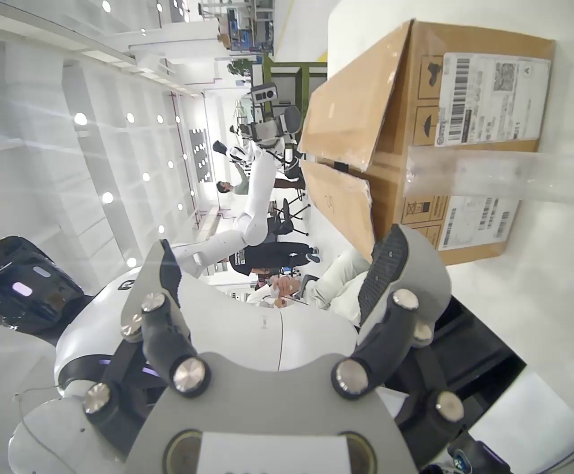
Question: Pixel x=457, y=155 is how far from the white barcode label @ x=491, y=99?
Answer: Roughly 5.7 cm in a straight line.

Question: Depth to pixel x=162, y=315, please.
Answer: The depth is 7.5 cm.

Question: Calculate the distance from pixel x=224, y=34 to pixel x=361, y=132.
Answer: Close to 668.4 cm.

Question: Estimate depth: the white barcode label @ x=491, y=99.
Answer: Maybe 17.4 cm.

Question: Let me know the depth of pixel x=457, y=155.
Answer: It's roughly 19.3 cm from the lens.

Question: What's the camera depth reading for pixel x=88, y=324?
Answer: The camera is 37.0 cm from pixel x=88, y=324.

Question: Compute the norm of the vector from pixel x=162, y=315 to pixel x=88, y=324.
Answer: That's roughly 44.8 cm.

